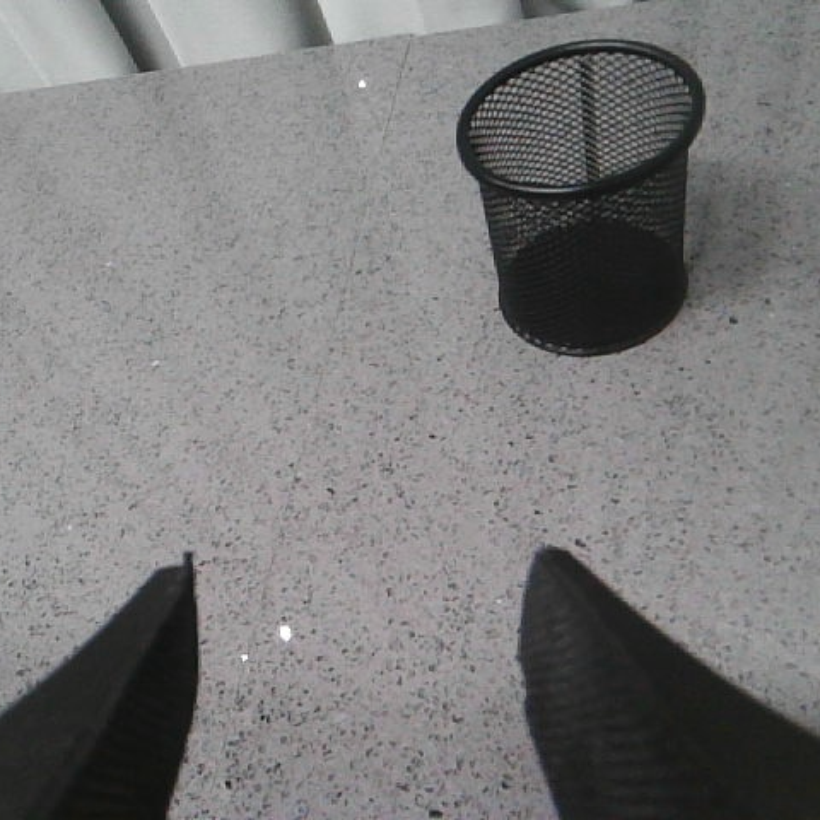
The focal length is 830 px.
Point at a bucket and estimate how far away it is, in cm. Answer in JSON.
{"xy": [586, 195], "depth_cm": 28.6}
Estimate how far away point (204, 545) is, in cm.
35.5
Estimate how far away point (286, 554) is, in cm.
34.2
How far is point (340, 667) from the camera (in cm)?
30.7
